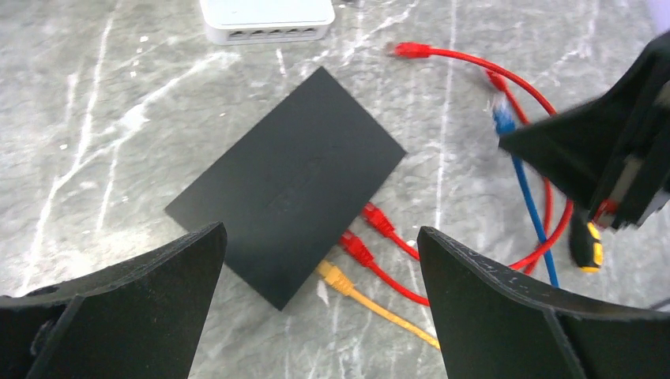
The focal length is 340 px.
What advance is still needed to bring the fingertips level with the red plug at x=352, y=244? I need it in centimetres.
5.1 cm

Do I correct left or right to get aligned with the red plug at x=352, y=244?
Right

